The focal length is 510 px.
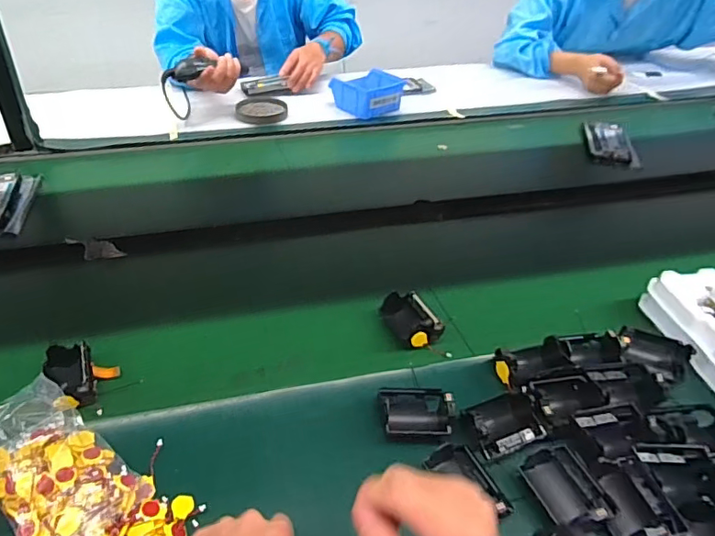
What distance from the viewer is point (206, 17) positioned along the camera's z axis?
126.2 centimetres

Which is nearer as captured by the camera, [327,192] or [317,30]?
[327,192]

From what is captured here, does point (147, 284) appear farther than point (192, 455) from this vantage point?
Yes

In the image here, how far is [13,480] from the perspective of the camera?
414mm

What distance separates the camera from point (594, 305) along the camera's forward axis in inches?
29.43

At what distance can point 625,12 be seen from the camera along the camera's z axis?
1.500 m

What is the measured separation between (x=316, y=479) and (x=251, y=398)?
0.109m

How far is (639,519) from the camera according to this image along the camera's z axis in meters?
0.488

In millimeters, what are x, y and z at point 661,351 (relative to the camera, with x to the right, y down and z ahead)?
(340, 99, 651)

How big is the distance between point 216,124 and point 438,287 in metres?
0.589

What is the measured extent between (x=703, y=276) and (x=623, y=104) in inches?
29.01

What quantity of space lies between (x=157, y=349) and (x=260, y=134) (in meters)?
0.606

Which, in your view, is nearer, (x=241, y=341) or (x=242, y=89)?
(x=241, y=341)

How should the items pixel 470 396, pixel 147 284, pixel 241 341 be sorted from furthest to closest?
pixel 147 284, pixel 241 341, pixel 470 396

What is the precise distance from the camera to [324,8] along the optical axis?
4.578 feet

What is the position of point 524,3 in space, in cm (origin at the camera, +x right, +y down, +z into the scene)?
(42.6, -70.1, 148.2)

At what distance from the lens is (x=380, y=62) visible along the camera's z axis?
2671 millimetres

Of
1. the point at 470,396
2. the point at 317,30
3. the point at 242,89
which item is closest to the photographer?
the point at 470,396

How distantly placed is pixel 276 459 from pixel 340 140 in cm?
75.2

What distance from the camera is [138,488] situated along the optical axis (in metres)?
0.439

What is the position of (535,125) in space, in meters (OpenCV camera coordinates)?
(0.371, -0.306, 1.201)

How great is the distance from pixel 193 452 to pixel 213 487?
40mm

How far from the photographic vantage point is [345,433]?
0.514 metres
